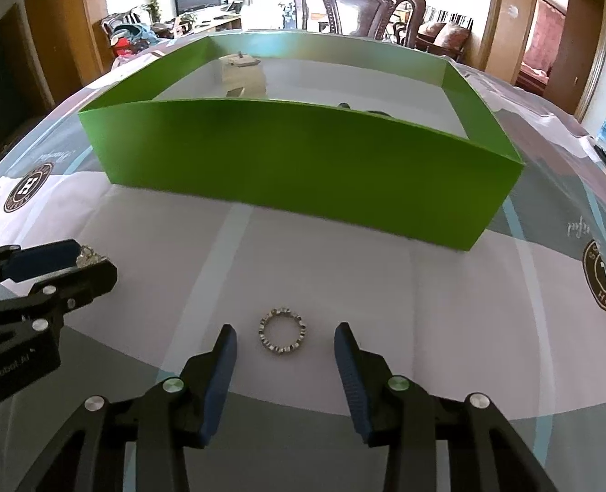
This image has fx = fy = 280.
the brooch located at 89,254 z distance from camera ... 136 millimetres
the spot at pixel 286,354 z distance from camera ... 121 millimetres
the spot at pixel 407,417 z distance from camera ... 61 millimetres
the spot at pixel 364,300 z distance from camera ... 139 millimetres
